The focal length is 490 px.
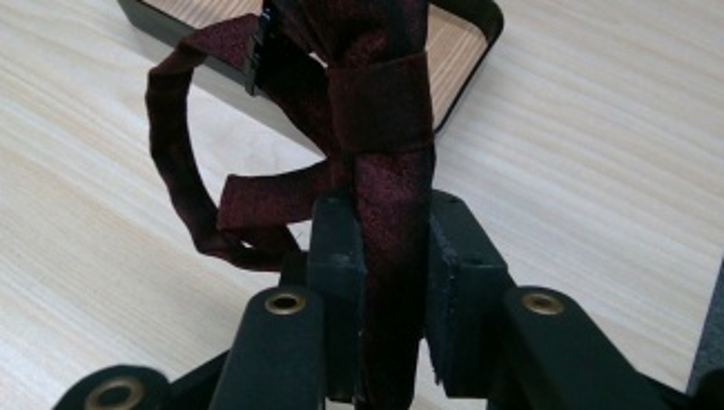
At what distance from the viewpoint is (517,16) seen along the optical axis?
0.927 feet

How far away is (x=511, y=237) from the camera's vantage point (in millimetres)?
233

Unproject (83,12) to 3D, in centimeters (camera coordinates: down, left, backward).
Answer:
(-11.3, 16.3, -27.4)

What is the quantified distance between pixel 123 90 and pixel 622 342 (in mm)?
275

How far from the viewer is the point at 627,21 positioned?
0.933 feet

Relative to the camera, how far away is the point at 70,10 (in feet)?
0.898

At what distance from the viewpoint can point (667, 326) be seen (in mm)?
221

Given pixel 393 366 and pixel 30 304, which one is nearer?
pixel 393 366

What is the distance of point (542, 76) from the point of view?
0.267 m

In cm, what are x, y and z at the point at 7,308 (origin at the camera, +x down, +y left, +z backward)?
(4.7, 15.9, -21.1)

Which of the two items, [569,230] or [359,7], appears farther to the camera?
[569,230]

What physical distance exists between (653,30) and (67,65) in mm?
333

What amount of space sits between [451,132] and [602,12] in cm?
12.6

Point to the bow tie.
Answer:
(377, 74)

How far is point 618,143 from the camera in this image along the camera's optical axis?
0.254 metres

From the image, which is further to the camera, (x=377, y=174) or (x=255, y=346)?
(x=377, y=174)

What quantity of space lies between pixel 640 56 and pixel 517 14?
0.234ft

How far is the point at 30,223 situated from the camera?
0.225 m
